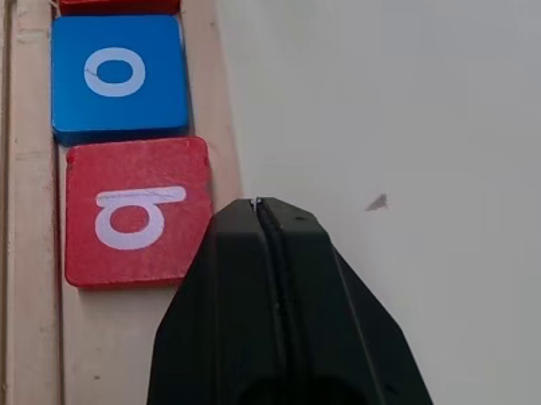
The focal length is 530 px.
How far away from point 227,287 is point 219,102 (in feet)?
0.21

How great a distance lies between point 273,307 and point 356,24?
3.99 inches

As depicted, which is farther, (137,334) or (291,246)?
(137,334)

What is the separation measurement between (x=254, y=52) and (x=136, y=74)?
0.119ft

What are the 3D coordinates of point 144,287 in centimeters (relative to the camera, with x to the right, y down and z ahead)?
(-2.6, 1.7, 10.6)

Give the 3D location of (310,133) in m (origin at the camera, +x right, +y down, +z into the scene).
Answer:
(0.010, -0.017, 0.133)

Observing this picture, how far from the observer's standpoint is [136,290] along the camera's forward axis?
0.348ft

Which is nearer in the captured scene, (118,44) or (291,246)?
(291,246)

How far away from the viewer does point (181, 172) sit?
0.352 ft

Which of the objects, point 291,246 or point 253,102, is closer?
point 291,246

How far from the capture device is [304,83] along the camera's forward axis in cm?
13.7

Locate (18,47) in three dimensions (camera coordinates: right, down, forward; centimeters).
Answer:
(-5.9, -3.6, 11.5)

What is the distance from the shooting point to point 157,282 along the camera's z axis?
0.10 m

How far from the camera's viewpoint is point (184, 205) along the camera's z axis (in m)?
0.10

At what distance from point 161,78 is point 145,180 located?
0.080 ft

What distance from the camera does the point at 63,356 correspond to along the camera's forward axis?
101mm

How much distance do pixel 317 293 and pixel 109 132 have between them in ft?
0.20

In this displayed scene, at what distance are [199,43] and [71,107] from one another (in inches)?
1.46

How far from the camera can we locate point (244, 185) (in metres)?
0.12

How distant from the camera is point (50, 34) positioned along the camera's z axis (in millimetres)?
113

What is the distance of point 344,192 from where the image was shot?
130mm
